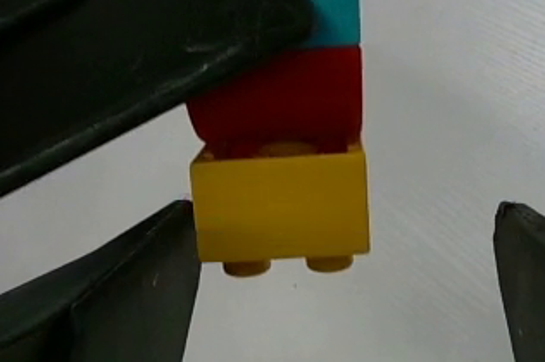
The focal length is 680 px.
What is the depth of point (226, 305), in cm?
46.6
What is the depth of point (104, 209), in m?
0.553
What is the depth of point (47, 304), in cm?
8.8
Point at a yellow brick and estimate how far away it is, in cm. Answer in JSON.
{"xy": [285, 205], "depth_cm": 12.0}
